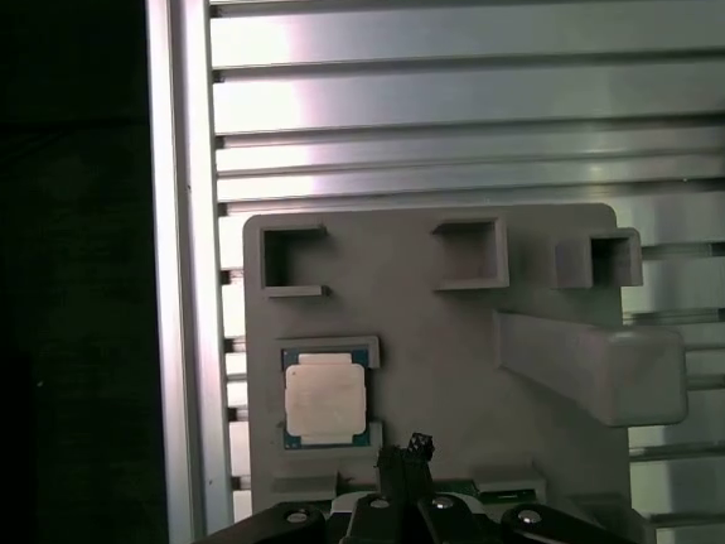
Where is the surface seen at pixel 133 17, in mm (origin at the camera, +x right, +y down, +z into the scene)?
(-520, -578, 1132)

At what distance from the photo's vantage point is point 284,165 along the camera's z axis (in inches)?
11.70

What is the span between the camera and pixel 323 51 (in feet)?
0.98

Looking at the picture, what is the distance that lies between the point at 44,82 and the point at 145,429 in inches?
32.19

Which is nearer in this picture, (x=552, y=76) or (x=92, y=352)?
(x=552, y=76)

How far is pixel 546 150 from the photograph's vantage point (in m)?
0.30

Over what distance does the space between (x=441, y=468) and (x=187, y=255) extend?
0.633 feet

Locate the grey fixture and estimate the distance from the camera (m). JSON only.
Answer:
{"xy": [448, 343], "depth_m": 0.286}

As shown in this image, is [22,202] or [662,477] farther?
[22,202]

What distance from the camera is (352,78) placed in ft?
0.98

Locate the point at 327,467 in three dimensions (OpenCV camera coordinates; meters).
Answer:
(-0.020, 0.111, 0.282)

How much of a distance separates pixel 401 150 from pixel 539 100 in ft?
0.29

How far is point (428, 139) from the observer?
298 millimetres

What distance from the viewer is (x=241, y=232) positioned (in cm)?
29.5

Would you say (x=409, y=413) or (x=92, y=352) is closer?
(x=409, y=413)

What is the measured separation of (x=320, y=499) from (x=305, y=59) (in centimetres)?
24.8

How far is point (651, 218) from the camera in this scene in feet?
0.97

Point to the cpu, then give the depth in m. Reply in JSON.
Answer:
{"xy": [328, 399], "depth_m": 0.270}

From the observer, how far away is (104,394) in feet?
3.66
